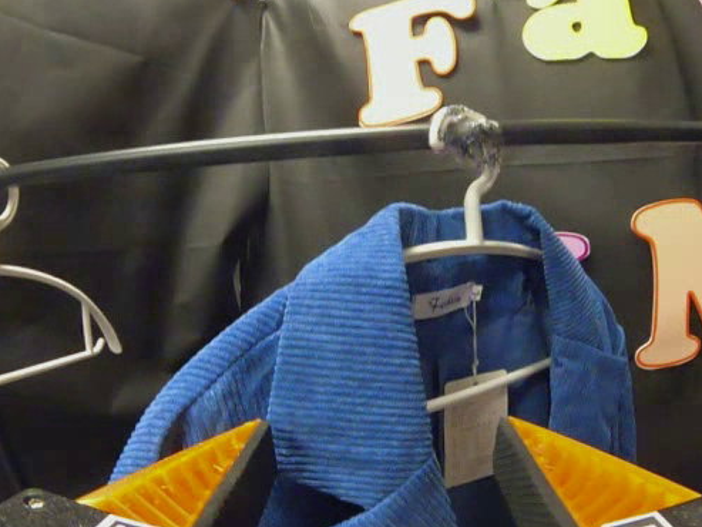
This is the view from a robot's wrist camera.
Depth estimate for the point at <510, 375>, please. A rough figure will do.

26 cm

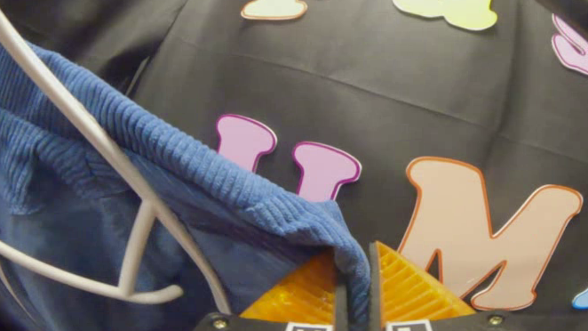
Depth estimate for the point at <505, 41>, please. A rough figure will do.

39 cm

